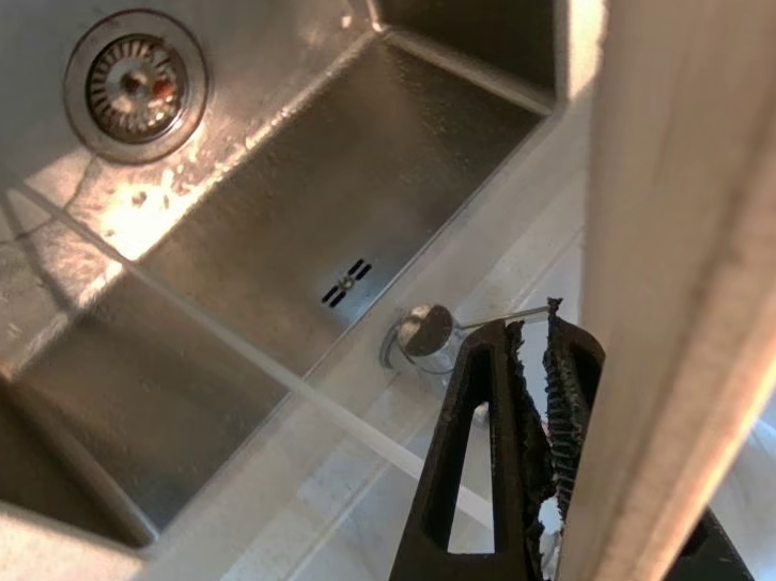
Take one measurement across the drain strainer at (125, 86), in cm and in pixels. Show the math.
Real span: about 11.1 cm
Edge pixels: (64, 86), (206, 86)
Span in pixels = 206 - 64 = 142 px
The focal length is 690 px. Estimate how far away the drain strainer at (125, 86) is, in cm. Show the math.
Distance = focal length * real span / span in pixels = 690 * 11.1 / 142 = 53.9 cm
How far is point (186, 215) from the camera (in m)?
0.605
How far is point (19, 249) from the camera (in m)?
0.508
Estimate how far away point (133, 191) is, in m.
0.558
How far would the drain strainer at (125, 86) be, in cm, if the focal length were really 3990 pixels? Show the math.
Distance = focal length * real span / span in pixels = 3990 * 11.1 / 142 = 311.9 cm
